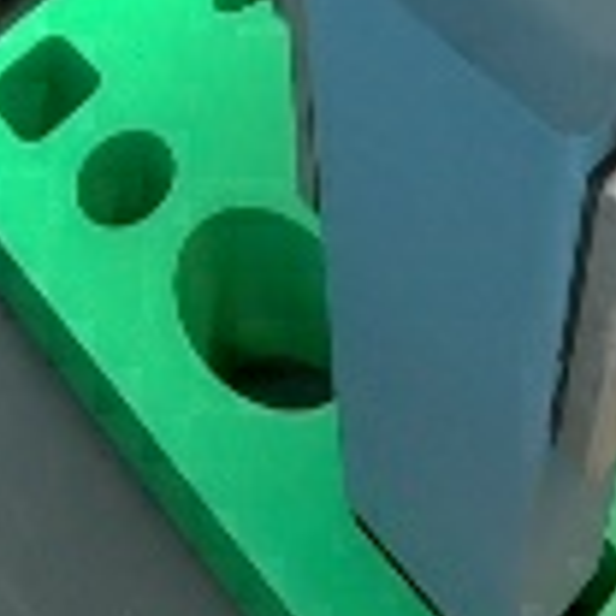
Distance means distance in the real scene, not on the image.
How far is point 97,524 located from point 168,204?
72 mm

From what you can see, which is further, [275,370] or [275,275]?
[275,370]

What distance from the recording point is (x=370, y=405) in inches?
6.78

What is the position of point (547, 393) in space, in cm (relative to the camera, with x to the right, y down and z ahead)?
(3.4, 0.9, 13.0)

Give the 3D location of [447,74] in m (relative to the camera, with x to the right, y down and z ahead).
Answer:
(0.018, -0.022, 0.118)

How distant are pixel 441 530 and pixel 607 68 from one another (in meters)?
0.079

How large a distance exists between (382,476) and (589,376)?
0.065 m

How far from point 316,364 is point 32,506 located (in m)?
0.087

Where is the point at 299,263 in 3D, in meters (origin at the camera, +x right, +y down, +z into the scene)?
(-0.002, -0.008, 0.253)

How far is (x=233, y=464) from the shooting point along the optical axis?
21.2 cm

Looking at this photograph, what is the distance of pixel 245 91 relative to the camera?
0.268m

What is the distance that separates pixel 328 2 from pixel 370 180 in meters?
0.020

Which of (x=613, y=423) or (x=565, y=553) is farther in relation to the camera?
(x=565, y=553)

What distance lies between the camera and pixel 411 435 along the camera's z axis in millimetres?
164

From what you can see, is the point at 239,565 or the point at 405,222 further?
the point at 239,565

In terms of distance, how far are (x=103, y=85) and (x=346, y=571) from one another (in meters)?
0.136

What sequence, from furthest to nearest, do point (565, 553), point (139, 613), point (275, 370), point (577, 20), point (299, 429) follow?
point (275, 370) → point (139, 613) → point (299, 429) → point (565, 553) → point (577, 20)

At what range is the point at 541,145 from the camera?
0.109 metres

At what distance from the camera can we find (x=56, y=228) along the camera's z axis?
25.3cm

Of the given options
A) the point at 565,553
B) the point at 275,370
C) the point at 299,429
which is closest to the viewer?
the point at 565,553

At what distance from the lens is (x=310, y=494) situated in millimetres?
206

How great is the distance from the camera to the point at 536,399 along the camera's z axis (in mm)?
131

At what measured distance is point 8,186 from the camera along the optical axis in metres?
0.262
